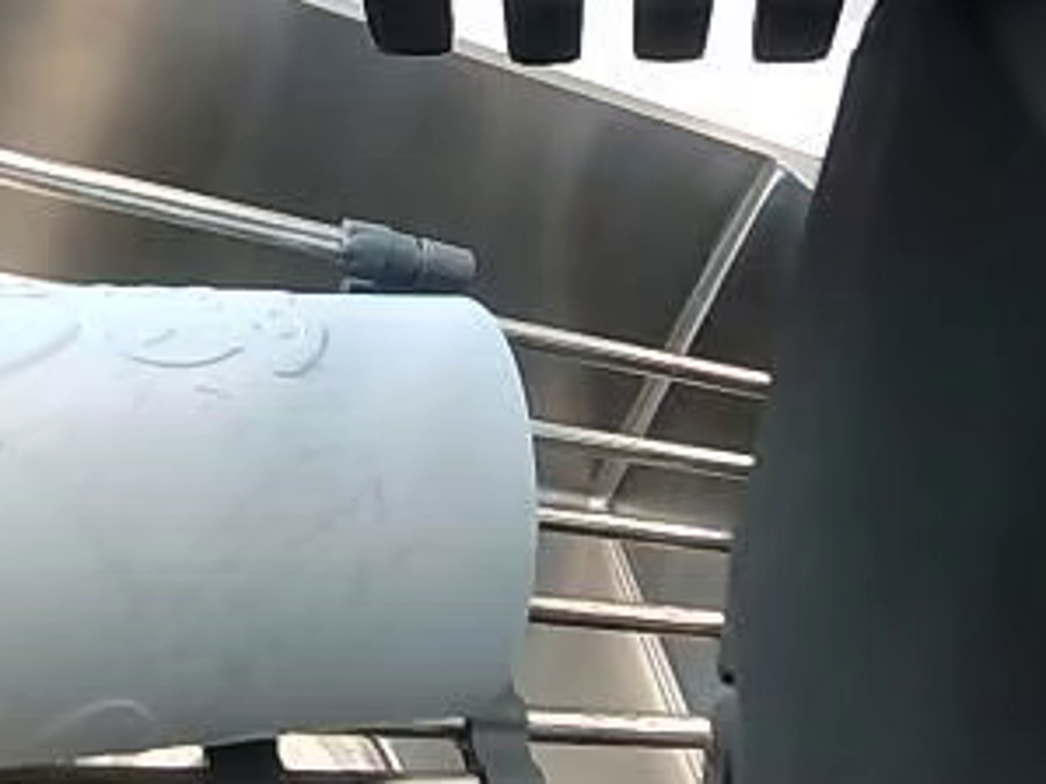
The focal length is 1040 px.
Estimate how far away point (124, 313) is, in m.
0.162
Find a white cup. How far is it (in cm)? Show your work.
Pixel: (47, 523)
Edges: (125, 288), (125, 750)
Size in pixels = 750 - 288 = 462 px
Actual size ≈ 6.7 cm
Distance from the camera = focal length × actual size / size in pixels = 1040 × 6.7 / 462 = 15.1 cm
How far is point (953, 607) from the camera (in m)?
0.058
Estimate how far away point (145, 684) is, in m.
0.145
